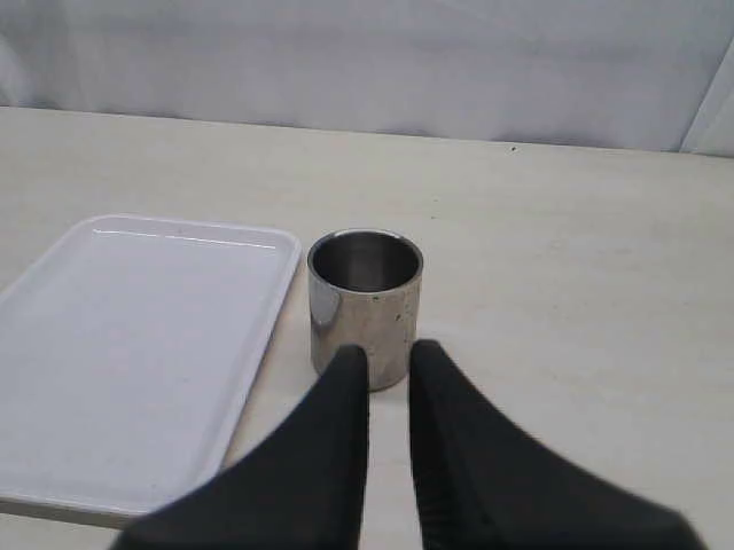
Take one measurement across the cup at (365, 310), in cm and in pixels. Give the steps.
Actual span ≈ 6.5 cm
Opposite edges: (310, 310), (418, 310)
Apparent span = 418 − 310 = 108 px
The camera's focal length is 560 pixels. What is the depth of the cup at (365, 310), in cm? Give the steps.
Distance from the camera = focal length × actual span ÷ apparent span = 560 × 6.5 ÷ 108 = 33.7 cm
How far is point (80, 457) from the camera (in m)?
0.30
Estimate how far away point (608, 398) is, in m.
0.36
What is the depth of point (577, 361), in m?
0.39
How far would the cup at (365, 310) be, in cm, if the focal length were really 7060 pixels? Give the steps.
Distance from the camera = focal length × actual span ÷ apparent span = 7060 × 6.5 ÷ 108 = 424.9 cm
